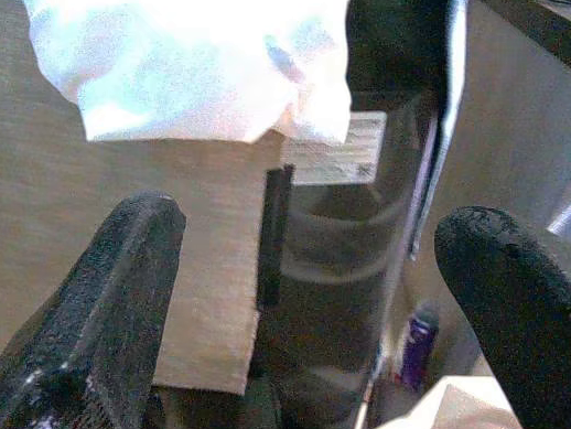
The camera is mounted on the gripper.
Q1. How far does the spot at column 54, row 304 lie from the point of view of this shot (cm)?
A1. 6.3 centimetres

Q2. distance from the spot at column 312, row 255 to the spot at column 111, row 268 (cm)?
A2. 27.8 centimetres

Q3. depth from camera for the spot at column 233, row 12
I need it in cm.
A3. 19.3 centimetres

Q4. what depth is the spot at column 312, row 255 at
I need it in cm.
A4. 34.2 centimetres

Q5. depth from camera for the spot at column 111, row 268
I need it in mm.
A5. 69 millimetres

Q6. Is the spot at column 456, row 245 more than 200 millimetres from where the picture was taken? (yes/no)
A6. no

